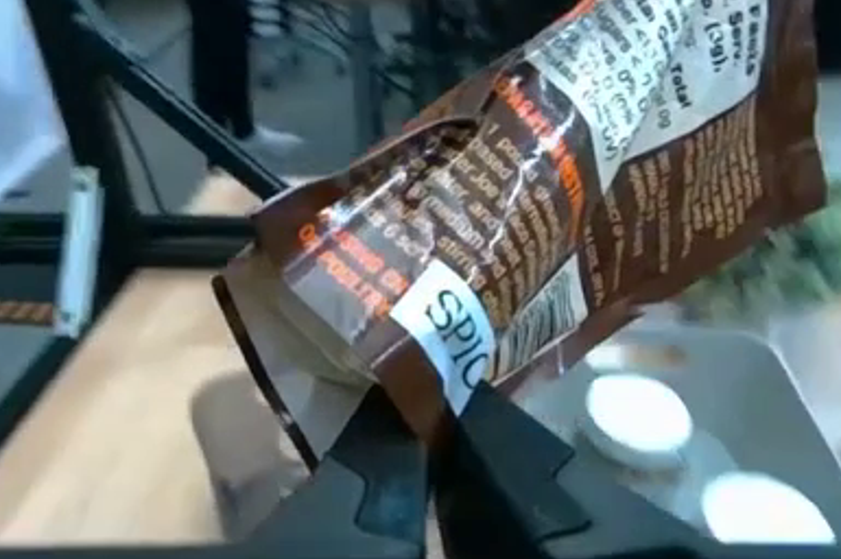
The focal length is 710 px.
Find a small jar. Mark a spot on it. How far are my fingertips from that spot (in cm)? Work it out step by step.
Where the fingertips would meet: at (415, 405), depth ≈ 10.9 cm
Small jar: at (754, 512), depth ≈ 28.3 cm
Ahead = object depth - fingertip depth = 28.3 - 10.9 = 17.4 cm
Right of the fingertips ≈ 15.4 cm
Down from the fingertips ≈ 7.3 cm
Straight-line distance = √(ahead² + right² + down²) = √(17.4² + 15.4² + 7.3²) = 24.4 cm
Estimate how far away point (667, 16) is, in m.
0.111
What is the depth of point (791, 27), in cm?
12.3
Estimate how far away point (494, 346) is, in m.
0.098
